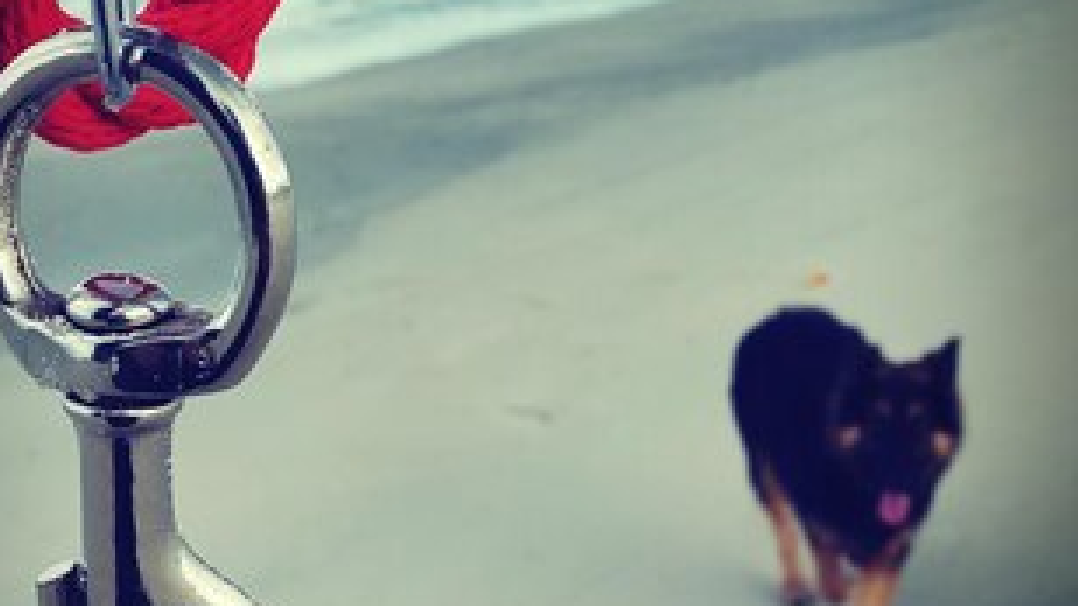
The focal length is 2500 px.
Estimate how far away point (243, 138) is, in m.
0.303
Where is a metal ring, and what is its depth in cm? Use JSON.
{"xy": [47, 310], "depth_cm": 31.3}
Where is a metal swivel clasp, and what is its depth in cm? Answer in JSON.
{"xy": [127, 450], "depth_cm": 31.3}
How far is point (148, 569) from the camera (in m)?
0.312
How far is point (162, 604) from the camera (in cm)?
31.2
